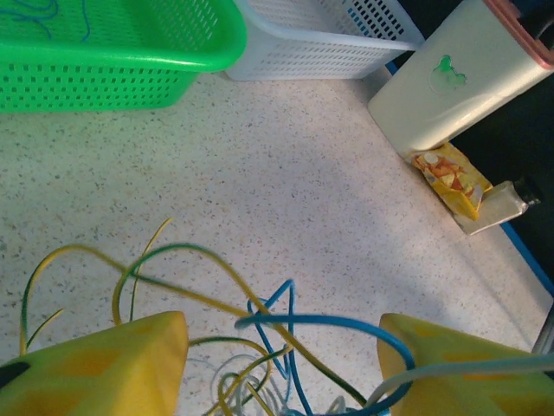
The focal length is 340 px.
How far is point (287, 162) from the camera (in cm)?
38.9
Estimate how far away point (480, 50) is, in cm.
39.9
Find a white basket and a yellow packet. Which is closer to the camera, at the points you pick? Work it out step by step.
White basket: at (300, 39), depth ≈ 33.1 cm
Yellow packet: at (460, 185), depth ≈ 48.1 cm
Comparison: 33.1 < 48.1
Closer: white basket
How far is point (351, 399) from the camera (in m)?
0.29
